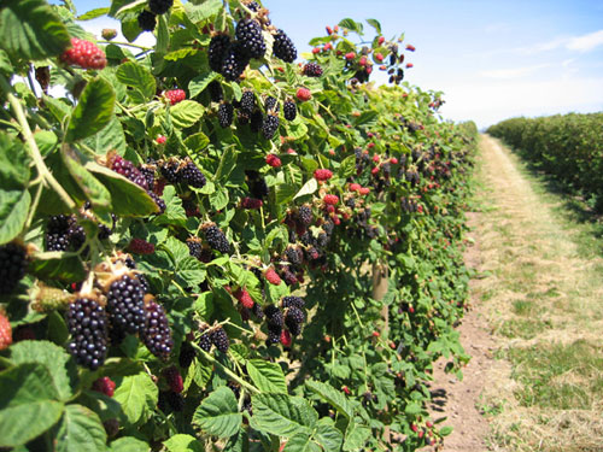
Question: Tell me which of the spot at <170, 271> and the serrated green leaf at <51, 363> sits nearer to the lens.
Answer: serrated green leaf at <51, 363>

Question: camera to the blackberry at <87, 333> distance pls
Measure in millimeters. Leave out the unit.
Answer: 262

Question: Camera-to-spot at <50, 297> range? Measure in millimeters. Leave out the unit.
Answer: 277

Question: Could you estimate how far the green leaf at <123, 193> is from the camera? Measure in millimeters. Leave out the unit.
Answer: 300

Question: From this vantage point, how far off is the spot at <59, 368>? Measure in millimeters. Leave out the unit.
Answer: 275

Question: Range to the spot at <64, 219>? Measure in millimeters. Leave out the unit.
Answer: 311

